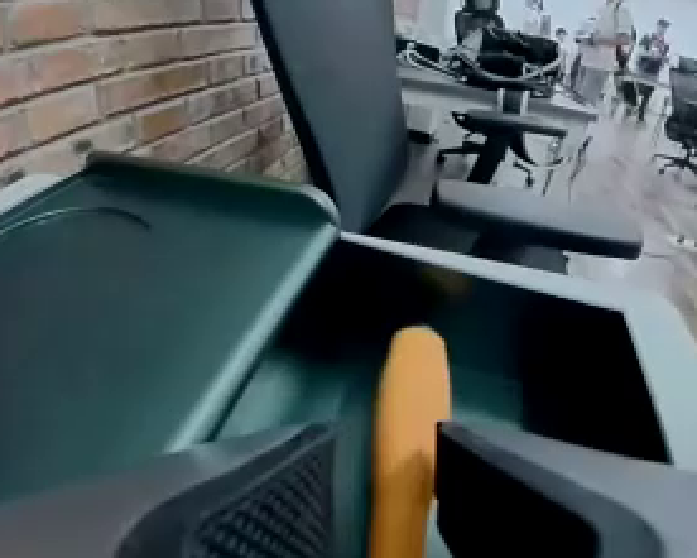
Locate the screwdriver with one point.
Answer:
[407, 402]

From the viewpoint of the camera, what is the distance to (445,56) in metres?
1.171

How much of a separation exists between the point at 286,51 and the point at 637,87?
5.225 m

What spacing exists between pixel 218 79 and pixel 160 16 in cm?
19.7

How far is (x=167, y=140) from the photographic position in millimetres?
620

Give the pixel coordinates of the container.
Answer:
[82,352]

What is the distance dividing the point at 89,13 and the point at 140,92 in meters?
0.147

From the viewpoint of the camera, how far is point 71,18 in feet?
1.206

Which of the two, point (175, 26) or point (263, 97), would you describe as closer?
point (175, 26)

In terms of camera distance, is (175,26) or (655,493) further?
(175,26)

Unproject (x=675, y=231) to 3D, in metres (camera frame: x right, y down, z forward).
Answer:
(2.068, -0.262, 1.922)

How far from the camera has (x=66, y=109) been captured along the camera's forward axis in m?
0.417

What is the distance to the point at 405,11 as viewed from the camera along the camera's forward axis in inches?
78.59

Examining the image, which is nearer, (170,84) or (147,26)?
(147,26)

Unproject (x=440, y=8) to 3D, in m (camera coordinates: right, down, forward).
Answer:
(0.636, -1.923, 2.271)

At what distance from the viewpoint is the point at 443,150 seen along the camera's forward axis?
2.656 m

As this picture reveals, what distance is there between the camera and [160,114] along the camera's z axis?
58.0 centimetres

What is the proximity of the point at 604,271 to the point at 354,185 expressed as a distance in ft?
5.086

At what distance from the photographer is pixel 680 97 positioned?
2.762 meters
